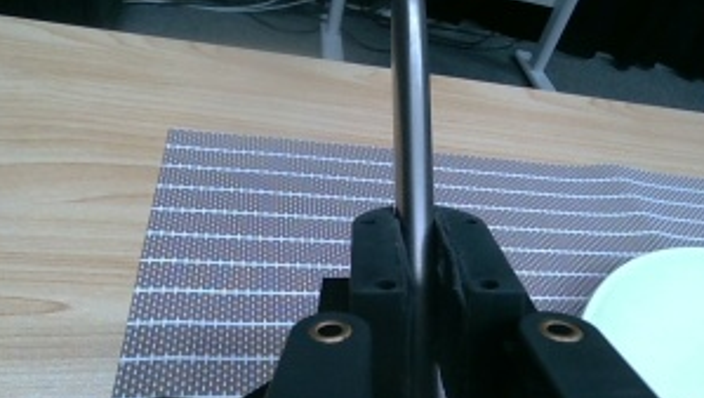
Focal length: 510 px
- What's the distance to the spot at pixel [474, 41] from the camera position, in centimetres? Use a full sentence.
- The spot at pixel [474, 41] appears at a camera distance of 188.2 centimetres.
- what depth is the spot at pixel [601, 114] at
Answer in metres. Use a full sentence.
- From where the picture was taken, the spot at pixel [601, 114] is about 0.328 metres away.
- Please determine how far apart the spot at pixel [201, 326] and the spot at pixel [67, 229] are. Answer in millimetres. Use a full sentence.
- The spot at pixel [201, 326] and the spot at pixel [67, 229] sit about 62 millimetres from each other.
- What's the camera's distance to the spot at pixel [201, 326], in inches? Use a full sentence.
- Measured from the camera, the spot at pixel [201, 326] is 6.4 inches away.
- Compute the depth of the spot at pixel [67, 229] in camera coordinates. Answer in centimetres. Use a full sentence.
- From the viewpoint of this photo, the spot at pixel [67, 229] is 18.0 centimetres away.
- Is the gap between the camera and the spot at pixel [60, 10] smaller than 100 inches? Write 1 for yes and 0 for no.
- 1
